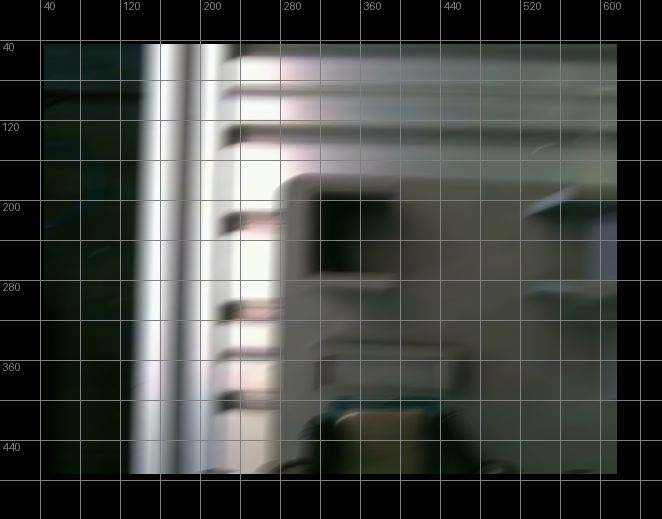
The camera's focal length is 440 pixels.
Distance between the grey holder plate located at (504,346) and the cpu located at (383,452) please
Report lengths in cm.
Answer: approx 7.3 cm
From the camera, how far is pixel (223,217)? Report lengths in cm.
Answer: Around 20.3 cm.
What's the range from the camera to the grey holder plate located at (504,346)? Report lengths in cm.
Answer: Somewhere near 18.4 cm.
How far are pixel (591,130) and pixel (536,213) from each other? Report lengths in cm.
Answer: Just about 5.2 cm.
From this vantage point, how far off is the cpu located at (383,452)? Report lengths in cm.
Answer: It's about 14.7 cm away.
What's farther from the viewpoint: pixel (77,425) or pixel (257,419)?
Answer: My answer is pixel (77,425).
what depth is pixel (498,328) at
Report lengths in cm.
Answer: Roughly 18.4 cm from the viewpoint.
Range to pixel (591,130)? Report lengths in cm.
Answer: It's roughly 19.1 cm from the lens.
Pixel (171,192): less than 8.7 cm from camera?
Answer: No.
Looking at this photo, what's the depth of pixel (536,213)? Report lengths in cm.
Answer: 17.9 cm from the camera.
